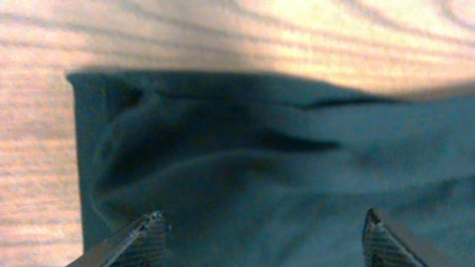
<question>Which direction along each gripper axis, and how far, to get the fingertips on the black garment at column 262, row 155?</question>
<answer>right: 0.003 metres, down: 0.027 metres, forward: 0.083 metres</answer>
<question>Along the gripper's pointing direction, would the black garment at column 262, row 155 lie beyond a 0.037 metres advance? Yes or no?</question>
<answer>yes</answer>
